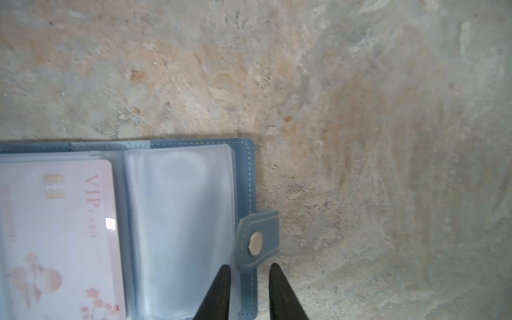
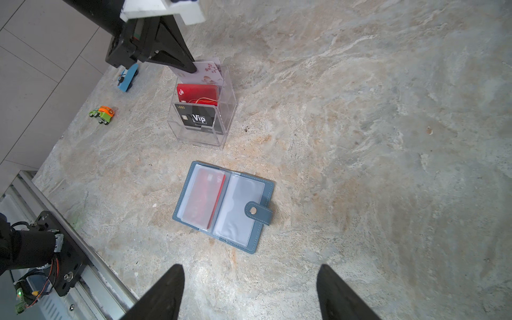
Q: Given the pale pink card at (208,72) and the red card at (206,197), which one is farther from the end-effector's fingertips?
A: pale pink card
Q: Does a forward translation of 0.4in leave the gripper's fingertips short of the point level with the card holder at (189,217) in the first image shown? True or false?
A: True.
